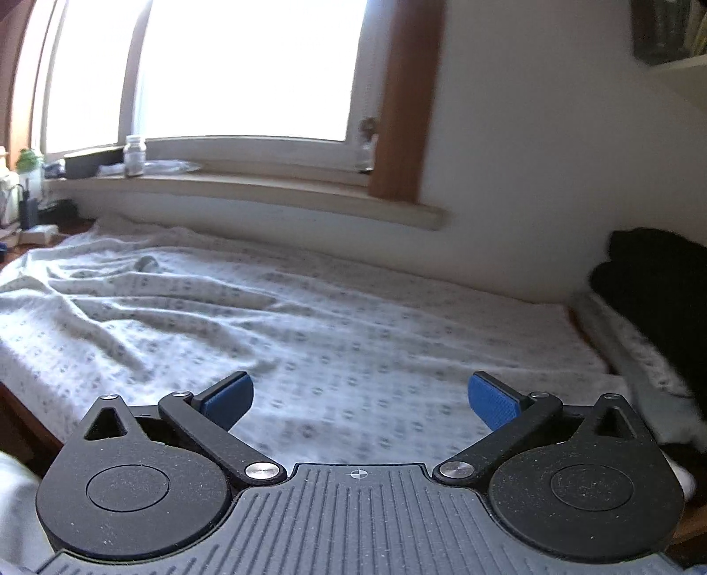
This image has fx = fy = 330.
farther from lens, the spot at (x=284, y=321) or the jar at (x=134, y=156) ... The jar at (x=134, y=156)
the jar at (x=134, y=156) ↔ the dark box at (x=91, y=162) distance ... 179 mm
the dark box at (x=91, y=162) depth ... 533 mm
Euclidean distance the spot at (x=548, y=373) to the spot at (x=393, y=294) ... 223 mm
